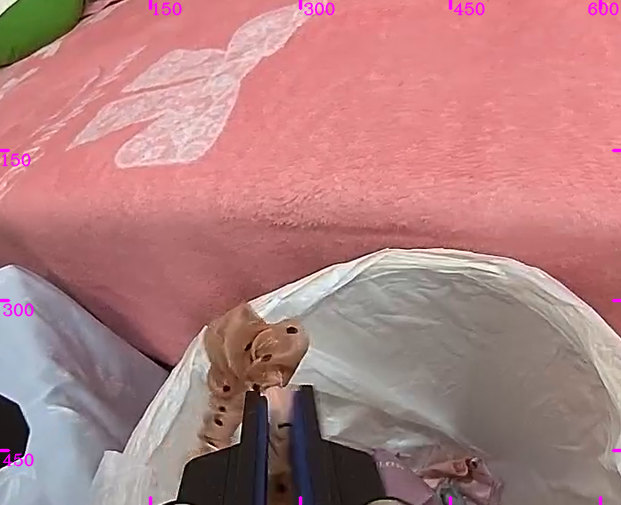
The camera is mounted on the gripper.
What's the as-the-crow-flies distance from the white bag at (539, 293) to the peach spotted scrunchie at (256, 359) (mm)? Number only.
160

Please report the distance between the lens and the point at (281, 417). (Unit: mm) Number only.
116

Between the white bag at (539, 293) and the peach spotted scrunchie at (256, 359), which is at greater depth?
white bag

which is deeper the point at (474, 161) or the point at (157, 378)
point at (157, 378)

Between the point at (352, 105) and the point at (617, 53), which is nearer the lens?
point at (617, 53)

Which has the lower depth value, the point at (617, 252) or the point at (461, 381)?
point at (617, 252)

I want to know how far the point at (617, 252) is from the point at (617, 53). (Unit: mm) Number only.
156

